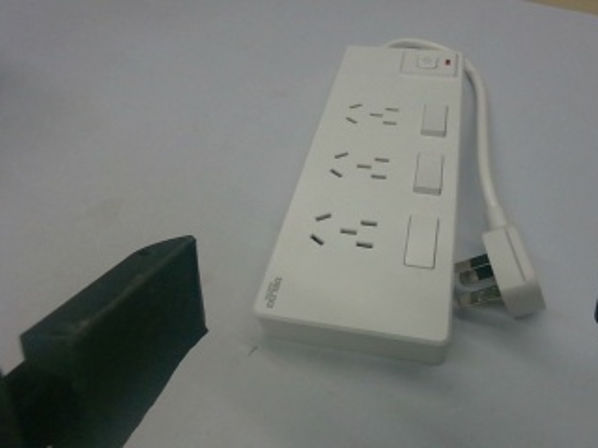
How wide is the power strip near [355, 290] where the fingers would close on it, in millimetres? 84 mm
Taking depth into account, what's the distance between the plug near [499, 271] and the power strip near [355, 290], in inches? 2.5 in
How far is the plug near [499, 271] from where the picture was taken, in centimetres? 17.4 cm
